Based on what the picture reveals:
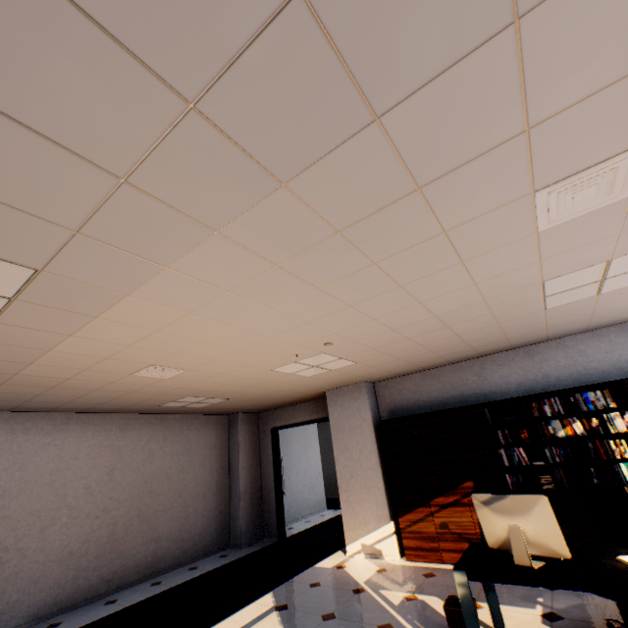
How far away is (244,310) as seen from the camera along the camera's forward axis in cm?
273

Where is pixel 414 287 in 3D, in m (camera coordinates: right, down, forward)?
(0.87, -0.23, 2.71)

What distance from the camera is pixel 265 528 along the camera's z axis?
7.79 meters

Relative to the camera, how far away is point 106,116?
1.13 m

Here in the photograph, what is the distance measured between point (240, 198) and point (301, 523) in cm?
983

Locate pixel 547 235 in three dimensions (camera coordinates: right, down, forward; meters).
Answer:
(1.64, -0.56, 2.21)

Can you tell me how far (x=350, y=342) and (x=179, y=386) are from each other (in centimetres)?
287

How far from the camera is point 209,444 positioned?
25.7 ft

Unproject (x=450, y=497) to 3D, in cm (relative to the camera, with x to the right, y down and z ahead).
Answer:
(218, 291, 500)

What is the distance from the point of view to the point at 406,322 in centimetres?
351

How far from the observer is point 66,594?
4.97 m

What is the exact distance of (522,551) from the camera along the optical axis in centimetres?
260

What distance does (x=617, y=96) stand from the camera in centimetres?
130

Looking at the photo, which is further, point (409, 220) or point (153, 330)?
point (153, 330)

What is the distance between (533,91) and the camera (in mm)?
1240

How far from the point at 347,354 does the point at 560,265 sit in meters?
2.60

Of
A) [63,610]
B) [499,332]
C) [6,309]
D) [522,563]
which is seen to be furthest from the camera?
[63,610]

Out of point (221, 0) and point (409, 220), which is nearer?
point (221, 0)

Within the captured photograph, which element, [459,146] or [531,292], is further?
[531,292]

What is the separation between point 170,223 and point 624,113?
2182 millimetres

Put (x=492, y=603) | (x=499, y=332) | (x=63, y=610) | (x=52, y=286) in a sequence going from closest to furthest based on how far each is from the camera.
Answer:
1. (x=52, y=286)
2. (x=492, y=603)
3. (x=499, y=332)
4. (x=63, y=610)

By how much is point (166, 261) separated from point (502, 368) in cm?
556

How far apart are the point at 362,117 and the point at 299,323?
83.5 inches
